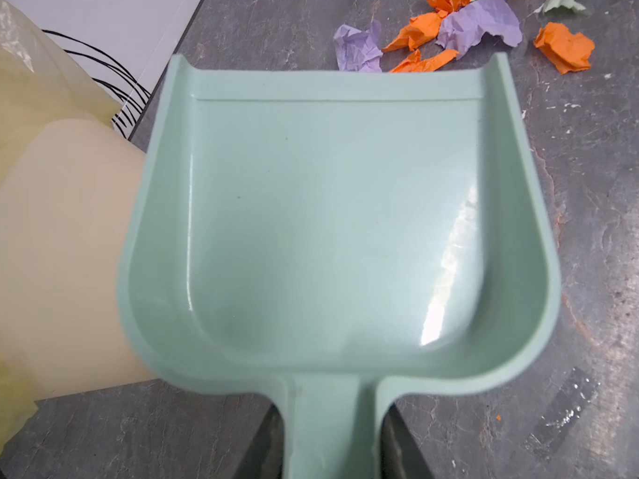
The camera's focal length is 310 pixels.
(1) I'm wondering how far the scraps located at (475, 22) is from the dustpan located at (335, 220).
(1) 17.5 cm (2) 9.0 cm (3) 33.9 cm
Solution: 3
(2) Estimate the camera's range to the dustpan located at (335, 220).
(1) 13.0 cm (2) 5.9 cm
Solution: 1
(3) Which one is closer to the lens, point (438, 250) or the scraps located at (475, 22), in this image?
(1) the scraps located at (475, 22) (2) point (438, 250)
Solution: 2
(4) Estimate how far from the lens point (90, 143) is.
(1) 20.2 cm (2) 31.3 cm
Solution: 1
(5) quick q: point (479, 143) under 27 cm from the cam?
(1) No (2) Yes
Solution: 2
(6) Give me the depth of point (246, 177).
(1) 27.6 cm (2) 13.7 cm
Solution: 2
